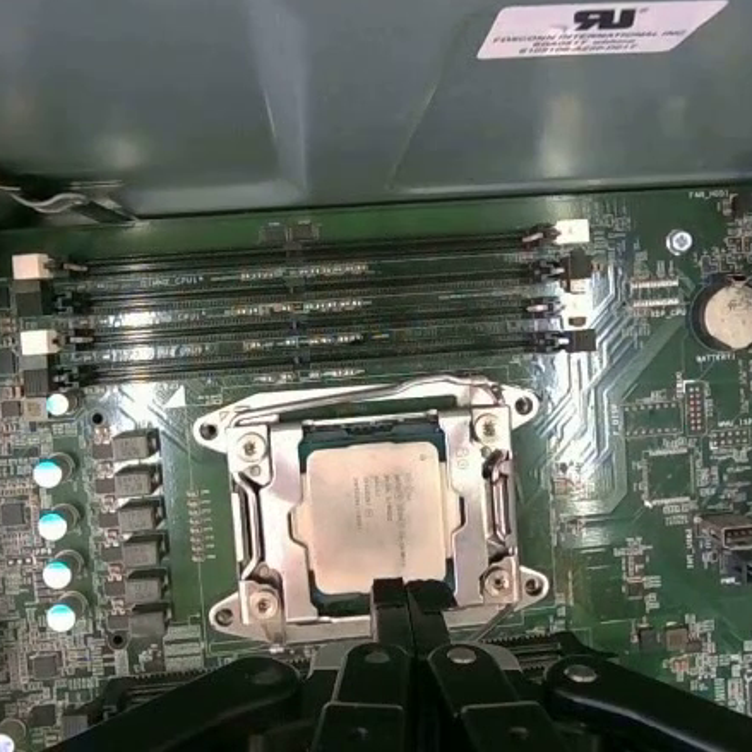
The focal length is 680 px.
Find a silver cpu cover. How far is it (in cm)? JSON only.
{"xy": [343, 501], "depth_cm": 19.5}
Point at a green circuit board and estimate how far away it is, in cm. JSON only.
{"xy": [663, 429], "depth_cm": 21.0}
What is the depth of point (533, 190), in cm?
19.4
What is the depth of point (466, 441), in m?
0.199
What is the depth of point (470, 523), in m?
0.199
